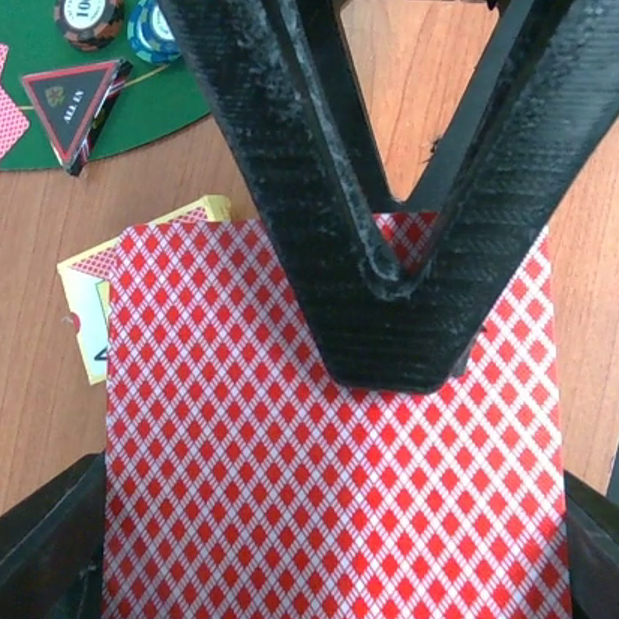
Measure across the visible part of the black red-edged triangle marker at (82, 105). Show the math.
Physical span ~ 4.7 cm
Edges: (75, 66), (91, 153)
Span in the image = sqrt((91 - 75)**2 + (153 - 66)**2) = 88 px
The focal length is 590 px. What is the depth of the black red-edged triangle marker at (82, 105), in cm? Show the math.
Depth = focal length * physical span / span in the image = 590 * 4.7 / 88 = 31.5 cm
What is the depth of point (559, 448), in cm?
7.2
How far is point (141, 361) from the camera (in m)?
0.084
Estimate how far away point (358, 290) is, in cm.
7.0
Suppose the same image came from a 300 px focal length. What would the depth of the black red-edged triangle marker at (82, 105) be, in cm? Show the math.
Depth = focal length * physical span / span in the image = 300 * 4.7 / 88 = 16.0 cm
